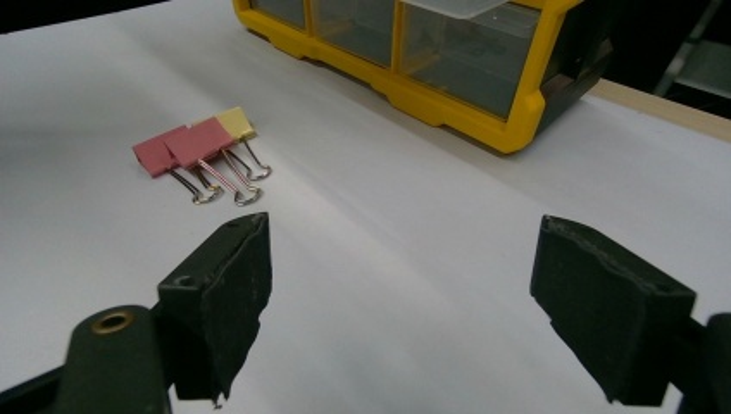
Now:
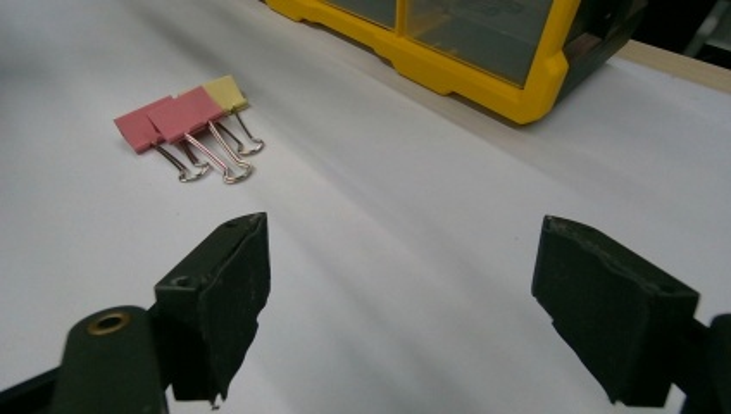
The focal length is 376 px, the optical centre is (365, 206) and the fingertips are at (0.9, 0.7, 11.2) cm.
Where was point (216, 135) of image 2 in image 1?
[227, 161]
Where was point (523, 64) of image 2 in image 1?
[506, 100]
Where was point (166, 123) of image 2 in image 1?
[181, 149]
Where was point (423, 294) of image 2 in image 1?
[420, 304]
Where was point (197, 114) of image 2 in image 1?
[210, 141]
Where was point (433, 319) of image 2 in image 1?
[430, 327]
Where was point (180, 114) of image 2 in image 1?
[194, 142]
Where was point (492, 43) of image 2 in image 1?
[478, 82]
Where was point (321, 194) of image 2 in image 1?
[324, 214]
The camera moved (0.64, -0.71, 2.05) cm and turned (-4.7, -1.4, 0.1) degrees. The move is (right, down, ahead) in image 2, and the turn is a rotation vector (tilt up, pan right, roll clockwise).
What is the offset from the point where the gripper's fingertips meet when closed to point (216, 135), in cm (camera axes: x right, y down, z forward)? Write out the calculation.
In image 1: (227, 161)
Lens distortion: small
Without the rotation = (227, 161) rotated by (4.7, 1.4, -0.1) degrees = (235, 130)
Shift in x = 235 - 216 = 19 px
Pixels from centre = 235 - 365 = -130 px
Depth = (focal length * move right - pixels from centre * move ahead) / shift = (376 * 0.64 - (-130) * 2.05) / 19 = (240.64 - (-266.5)) / 19 = 507.14 / 19 = 26.7 cm
Right of the camera = (x - centre x) * depth / focal length = (216 - 365) * 26.7 / 376 = -10.6 cm
Down from the camera = (y - centre y) * depth / focal length = (135 - 206) * 26.7 / 376 = -5.0 cm
From the fingertips = (right, down, depth) - fingertips = (-10.6, -5.0, 26.7) - (0.9, 0.7, 11.2) = (-11.5, -5.7, 15.5) cm
Is that point where the fingertips would close? no
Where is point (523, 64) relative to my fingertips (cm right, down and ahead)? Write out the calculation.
In image 1: (506, 100)
Lens distortion: small
Without the rotation = (506, 100) rotated by (4.7, 1.4, -0.1) degrees = (520, 64)
Shift in x = 520 - 523 = -3 px, too small to triangulate
Depth ~ 25.0 cm
Right of the camera = (x - centre x) * depth / focal length = (523 - 365) * 25.0 / 376 = 10.5 cm
Down from the camera = (y - centre y) * depth / focal length = (64 - 206) * 25.0 / 376 = -9.4 cm
From the fingertips = (right, down, depth) - fingertips = (10.5, -9.4, 25.0) - (0.9, 0.7, 11.2) = (9.6, -10.1, 13.8) cm
Is that point where the fingertips would close? no
